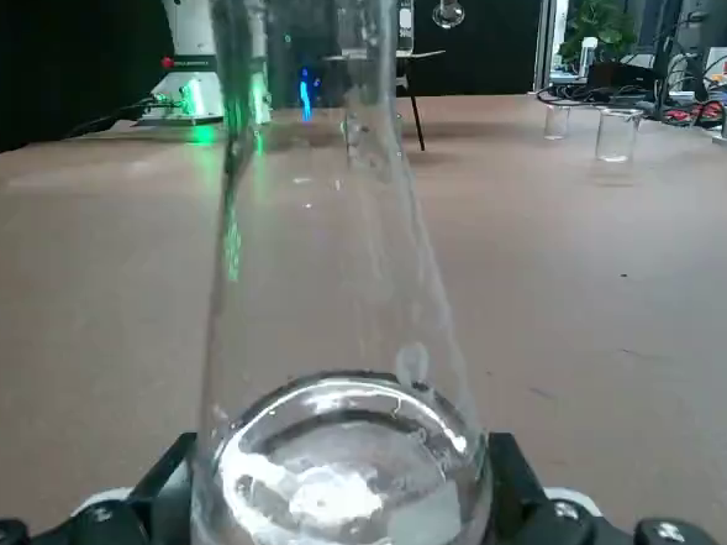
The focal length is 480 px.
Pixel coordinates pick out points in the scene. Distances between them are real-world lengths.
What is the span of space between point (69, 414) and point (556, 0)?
1874 millimetres

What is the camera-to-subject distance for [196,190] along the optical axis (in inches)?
20.53

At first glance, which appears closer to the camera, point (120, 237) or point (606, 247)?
point (606, 247)

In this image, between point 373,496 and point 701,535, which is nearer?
point 701,535

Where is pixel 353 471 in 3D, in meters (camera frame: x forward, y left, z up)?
(0.132, 0.003, -0.055)

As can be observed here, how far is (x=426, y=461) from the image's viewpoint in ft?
0.442

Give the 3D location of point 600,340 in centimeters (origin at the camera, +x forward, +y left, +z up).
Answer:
(22.0, -11.1, -3.2)

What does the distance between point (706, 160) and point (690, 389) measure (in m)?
0.522

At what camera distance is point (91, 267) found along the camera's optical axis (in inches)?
13.03

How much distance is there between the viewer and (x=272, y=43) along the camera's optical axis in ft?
0.853

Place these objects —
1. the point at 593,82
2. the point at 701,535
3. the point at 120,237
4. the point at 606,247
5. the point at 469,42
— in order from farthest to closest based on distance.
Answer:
the point at 469,42
the point at 593,82
the point at 120,237
the point at 606,247
the point at 701,535

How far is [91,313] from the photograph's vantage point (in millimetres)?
269

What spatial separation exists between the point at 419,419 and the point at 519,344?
0.092 metres

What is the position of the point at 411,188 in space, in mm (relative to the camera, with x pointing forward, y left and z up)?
(486, -49, 85)

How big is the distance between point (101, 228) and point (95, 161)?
1.206 ft

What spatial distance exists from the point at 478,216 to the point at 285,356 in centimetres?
23.8

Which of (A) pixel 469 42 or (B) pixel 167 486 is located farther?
(A) pixel 469 42

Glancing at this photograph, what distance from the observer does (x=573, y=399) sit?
0.183 metres

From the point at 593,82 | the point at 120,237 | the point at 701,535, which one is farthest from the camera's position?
the point at 593,82

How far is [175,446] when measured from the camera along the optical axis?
0.131 metres

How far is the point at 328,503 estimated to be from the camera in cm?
12.2

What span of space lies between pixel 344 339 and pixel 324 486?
111 millimetres

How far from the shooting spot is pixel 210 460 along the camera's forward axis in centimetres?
13.7
